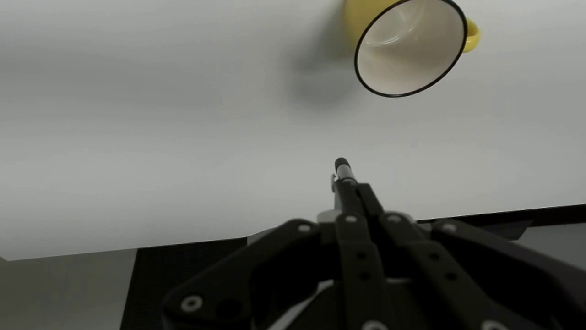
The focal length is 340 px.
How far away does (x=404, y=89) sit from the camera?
13.04 inches

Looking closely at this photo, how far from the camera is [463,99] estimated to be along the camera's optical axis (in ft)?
1.52

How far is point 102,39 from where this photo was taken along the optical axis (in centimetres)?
34.6

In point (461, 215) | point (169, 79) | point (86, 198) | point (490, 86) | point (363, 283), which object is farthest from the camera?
point (461, 215)

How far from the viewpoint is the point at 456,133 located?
0.52m

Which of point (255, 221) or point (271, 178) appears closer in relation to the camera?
point (271, 178)

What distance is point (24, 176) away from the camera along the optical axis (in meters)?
0.49

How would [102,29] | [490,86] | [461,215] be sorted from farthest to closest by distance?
1. [461,215]
2. [490,86]
3. [102,29]

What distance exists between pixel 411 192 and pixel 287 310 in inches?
22.50

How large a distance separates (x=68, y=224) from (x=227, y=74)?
438 millimetres

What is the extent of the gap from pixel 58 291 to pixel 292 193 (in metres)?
1.30

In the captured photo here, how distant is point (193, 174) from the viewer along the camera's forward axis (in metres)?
0.53

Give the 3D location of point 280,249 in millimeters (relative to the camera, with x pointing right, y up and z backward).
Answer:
(-5, -27, -107)

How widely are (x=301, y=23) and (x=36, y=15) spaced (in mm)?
256

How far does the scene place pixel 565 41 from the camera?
16.01 inches

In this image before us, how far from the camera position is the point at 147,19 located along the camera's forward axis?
335mm

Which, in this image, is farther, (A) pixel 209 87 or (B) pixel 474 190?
(B) pixel 474 190

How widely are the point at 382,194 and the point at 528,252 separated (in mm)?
534

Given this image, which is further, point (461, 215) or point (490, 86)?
point (461, 215)

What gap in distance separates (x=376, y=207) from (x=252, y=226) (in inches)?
21.93

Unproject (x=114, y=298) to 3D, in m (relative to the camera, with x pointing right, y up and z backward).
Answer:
(-0.729, -0.531, -1.357)

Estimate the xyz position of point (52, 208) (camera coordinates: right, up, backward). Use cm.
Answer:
(-40.5, -7.1, -56.2)

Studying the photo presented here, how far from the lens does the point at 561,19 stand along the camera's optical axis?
382 mm
